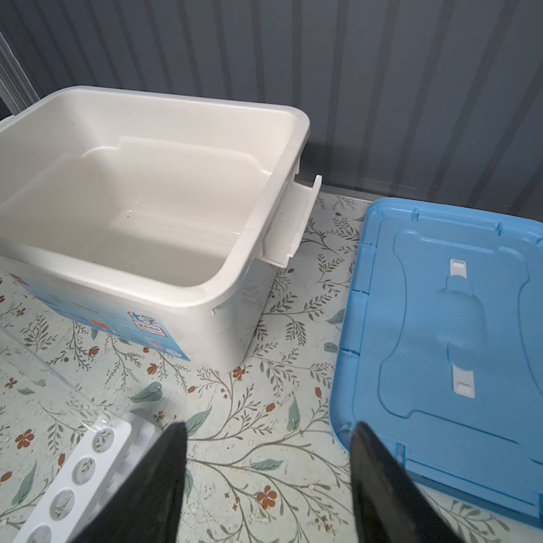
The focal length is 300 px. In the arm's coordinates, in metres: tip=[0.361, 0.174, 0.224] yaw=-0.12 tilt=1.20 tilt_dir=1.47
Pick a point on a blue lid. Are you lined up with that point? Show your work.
Blue lid: pixel (476, 374)
Spot straight below the gripper: (279, 512)
Gap right in the image ≈ 0.200 m
Gap up in the image ≈ 0.098 m
Image right, in the arm's axes = (cos(yaw), sin(yaw)) = (cos(-0.12), sin(-0.12)) = (0.993, -0.120)
Image up, in the arm's axes = (-sin(yaw), cos(yaw)) = (0.120, 0.993)
Move = gap right · image right + gap up · image up = 0.200 · (0.993, -0.120) + 0.098 · (0.120, 0.993) = (0.210, 0.073) m
New position = tip + move = (0.361, 0.174) + (0.210, 0.073) = (0.571, 0.247) m
Length of the move = √(0.210² + 0.073²) = 0.222 m
Lined up (within 0.02 m)? 0.222 ≥ 0.02, so no
